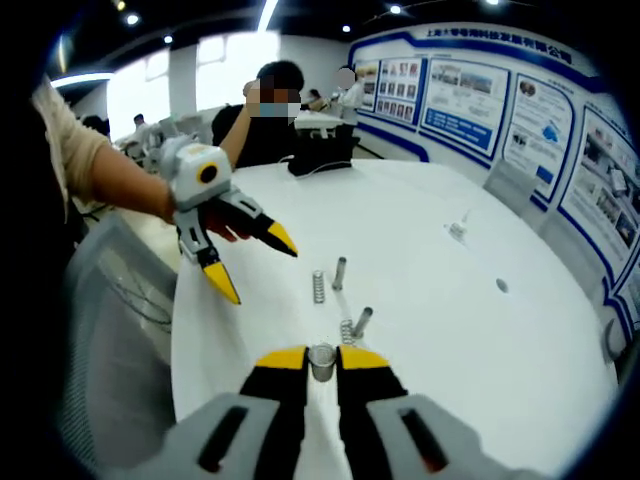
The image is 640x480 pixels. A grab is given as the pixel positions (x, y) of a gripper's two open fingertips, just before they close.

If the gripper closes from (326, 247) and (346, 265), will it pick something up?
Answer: No

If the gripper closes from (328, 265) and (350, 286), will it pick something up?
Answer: Yes

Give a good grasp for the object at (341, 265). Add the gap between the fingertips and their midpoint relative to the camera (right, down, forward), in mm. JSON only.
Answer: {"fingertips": [[326, 272], [352, 278]], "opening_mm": 37, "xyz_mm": [23, 40, 291]}

